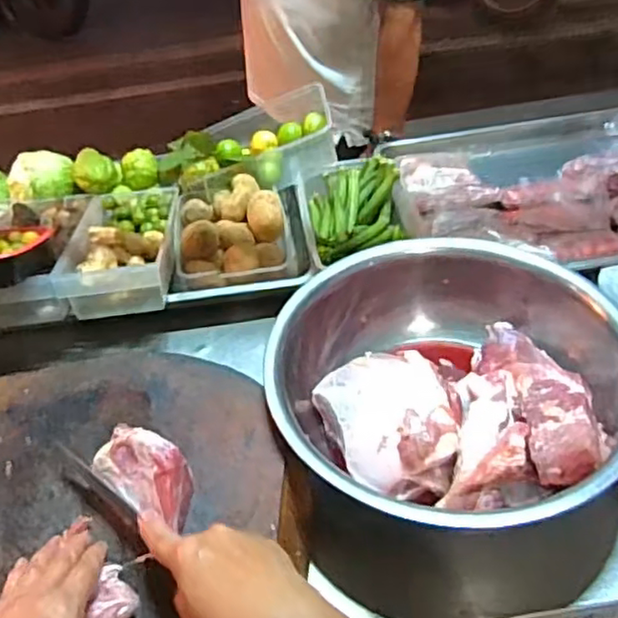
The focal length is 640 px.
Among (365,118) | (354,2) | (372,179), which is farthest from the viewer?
(365,118)

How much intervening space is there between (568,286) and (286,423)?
1.136ft

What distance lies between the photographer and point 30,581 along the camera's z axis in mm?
482

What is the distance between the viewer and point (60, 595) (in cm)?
46.3

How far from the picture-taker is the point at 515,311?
813 millimetres

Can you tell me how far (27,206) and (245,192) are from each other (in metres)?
0.33

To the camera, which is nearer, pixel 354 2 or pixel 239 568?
pixel 239 568

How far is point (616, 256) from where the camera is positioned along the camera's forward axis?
849 millimetres

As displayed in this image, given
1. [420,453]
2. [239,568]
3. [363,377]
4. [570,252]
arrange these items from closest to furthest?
[239,568]
[420,453]
[363,377]
[570,252]

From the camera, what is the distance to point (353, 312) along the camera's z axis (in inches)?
30.38

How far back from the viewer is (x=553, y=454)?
0.56 meters

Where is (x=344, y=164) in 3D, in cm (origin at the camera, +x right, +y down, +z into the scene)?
(5.5, -22.2, 98.3)

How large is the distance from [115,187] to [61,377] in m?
0.43

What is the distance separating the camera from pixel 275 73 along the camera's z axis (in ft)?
4.22

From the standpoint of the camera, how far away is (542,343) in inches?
29.78

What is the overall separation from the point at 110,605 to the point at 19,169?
746 mm

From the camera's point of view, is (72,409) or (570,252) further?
(570,252)

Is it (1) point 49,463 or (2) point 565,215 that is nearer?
(1) point 49,463

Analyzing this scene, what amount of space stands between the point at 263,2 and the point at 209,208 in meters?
0.48

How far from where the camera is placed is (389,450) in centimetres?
61.2

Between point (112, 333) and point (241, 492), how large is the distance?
1.315 feet

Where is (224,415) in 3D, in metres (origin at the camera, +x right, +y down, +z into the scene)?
(-0.085, 0.106, 0.642)

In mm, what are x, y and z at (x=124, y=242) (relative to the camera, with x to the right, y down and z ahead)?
(-242, -87, 846)
